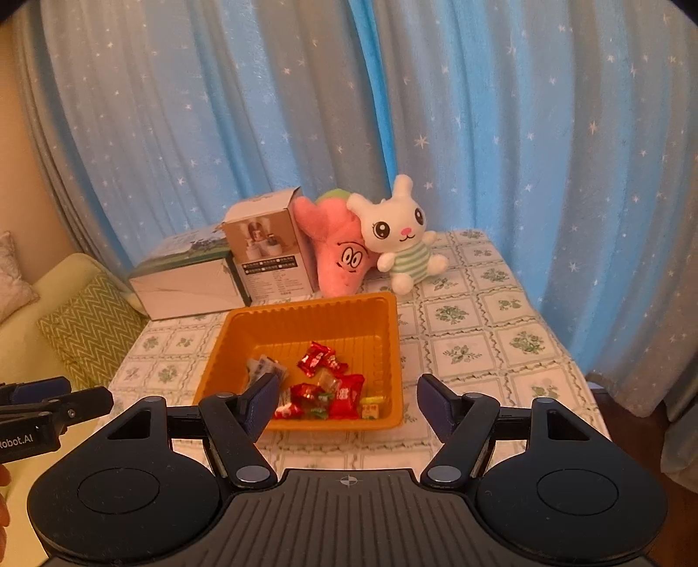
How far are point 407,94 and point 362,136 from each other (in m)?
0.133

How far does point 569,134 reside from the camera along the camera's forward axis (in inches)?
21.20

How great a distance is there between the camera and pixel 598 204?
1.875ft

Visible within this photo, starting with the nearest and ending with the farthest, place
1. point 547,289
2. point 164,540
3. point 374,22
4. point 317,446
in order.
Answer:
point 164,540 → point 317,446 → point 374,22 → point 547,289

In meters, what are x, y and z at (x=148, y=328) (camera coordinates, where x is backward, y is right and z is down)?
(-0.662, -0.466, 0.064)

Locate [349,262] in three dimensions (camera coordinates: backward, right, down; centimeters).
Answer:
(-58.7, 0.3, -7.0)

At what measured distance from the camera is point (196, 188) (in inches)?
34.48

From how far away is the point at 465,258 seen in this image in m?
0.629

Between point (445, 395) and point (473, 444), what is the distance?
0.115ft

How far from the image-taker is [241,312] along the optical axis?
0.512 metres

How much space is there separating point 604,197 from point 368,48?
2.010ft

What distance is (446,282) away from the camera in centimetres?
57.9

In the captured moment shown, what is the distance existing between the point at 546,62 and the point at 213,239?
828 mm

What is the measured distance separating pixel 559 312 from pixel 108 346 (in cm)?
160.0

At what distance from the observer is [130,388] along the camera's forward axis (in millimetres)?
513

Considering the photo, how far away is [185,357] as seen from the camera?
0.557 m

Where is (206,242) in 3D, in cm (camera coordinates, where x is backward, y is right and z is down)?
(-65.0, -30.4, -12.7)

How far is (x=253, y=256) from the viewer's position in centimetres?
59.4

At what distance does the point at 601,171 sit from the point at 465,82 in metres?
0.363

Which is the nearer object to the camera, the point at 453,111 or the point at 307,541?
the point at 307,541

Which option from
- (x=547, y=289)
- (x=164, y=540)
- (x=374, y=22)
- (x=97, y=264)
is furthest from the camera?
(x=97, y=264)

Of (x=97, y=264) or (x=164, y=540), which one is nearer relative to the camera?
(x=164, y=540)

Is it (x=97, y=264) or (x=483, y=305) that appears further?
(x=97, y=264)
